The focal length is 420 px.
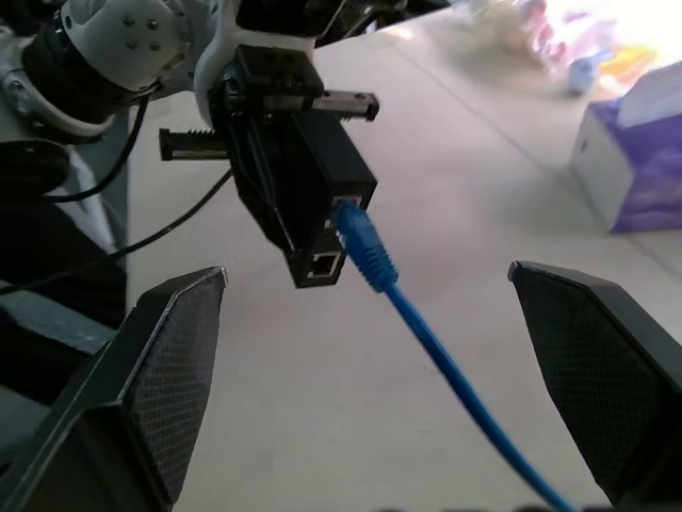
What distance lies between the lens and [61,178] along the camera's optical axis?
280 mm

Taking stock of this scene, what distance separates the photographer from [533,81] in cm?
47.7

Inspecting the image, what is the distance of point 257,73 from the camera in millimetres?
160

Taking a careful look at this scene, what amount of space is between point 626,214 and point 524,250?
74mm

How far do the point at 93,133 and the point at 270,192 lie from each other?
0.553ft

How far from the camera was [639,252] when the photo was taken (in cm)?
30.3

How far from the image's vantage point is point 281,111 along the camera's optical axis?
0.17m

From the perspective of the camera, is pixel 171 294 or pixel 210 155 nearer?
pixel 171 294

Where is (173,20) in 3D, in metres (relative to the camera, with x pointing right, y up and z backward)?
(-0.080, 0.116, -0.206)

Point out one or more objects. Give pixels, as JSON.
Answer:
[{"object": "thin bright-blue Ethernet cable", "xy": [426, 344]}]

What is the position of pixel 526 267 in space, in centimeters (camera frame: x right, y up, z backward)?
(4.5, -0.3, -9.7)

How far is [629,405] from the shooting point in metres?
0.07

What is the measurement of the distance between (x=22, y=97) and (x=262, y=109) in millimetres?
163

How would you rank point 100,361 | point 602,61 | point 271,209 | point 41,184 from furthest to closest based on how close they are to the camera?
1. point 602,61
2. point 41,184
3. point 271,209
4. point 100,361

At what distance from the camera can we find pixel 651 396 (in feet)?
0.20

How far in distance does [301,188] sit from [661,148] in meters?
0.26

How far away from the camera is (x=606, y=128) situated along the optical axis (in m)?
0.30

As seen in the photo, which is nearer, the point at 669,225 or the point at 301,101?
the point at 301,101
